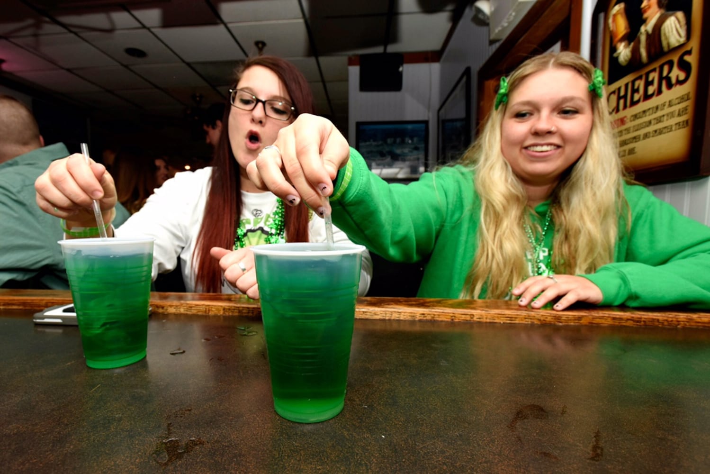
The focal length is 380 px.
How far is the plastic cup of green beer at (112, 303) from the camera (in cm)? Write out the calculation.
Edges: (106, 238), (106, 369)
True size ≈ 17.4 cm
Apparent size = 369 - 238 = 131 px
Distance from the camera = focal length · true size / apparent size = 380 · 17.4 / 131 = 50.5 cm
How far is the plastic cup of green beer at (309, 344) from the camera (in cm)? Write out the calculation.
Edges: (309, 242), (309, 423)
True size ≈ 18.0 cm
Apparent size = 423 - 242 = 181 px
Distance from the camera = focal length · true size / apparent size = 380 · 18.0 / 181 = 37.8 cm
